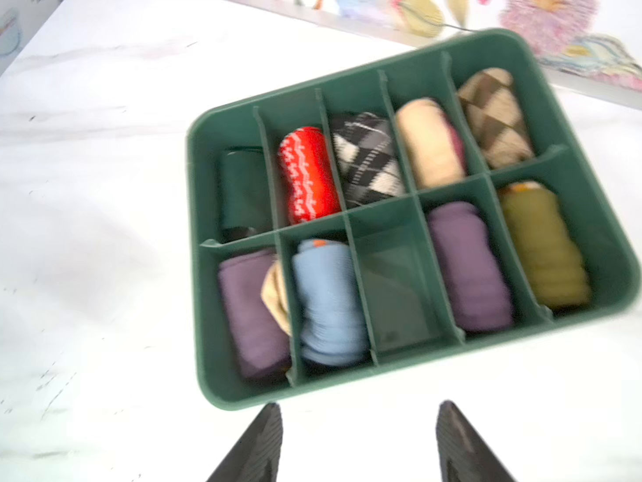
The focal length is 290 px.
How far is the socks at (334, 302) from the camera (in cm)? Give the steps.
True span ≈ 4.7 cm
Endpoints: (302, 305), (360, 300)
Apparent span = √((360 - 302)² + (305 - 300)²) = 58 px
Distance from the camera = focal length × true span / apparent span = 290 × 4.7 / 58 = 23.5 cm
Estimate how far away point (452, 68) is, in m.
0.272
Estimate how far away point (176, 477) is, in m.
0.265
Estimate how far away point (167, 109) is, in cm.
38.8
